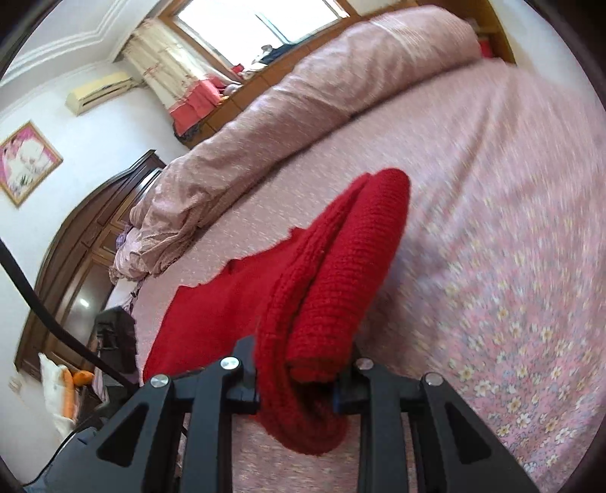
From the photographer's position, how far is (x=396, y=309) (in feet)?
0.588

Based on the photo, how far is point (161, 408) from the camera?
0.176 feet

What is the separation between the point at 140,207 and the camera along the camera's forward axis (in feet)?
3.554

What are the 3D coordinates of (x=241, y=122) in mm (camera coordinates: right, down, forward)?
(-121, -325, 474)

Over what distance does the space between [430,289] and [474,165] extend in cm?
16.3

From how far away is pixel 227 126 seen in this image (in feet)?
1.633

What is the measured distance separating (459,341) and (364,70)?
0.538 metres

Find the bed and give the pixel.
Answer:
(492, 227)

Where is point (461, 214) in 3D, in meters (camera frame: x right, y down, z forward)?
(0.163, -0.044, 0.178)

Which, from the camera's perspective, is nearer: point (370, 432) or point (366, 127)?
point (370, 432)

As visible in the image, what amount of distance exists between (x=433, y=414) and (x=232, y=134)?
0.584 meters

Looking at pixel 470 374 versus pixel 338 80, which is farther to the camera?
pixel 338 80

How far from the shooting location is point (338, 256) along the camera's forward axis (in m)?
0.095

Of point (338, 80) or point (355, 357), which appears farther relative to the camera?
point (338, 80)

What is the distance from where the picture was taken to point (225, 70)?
185.5 cm

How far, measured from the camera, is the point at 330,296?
0.085 metres

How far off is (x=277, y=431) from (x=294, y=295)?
0.056 m

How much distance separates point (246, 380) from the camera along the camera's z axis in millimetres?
75
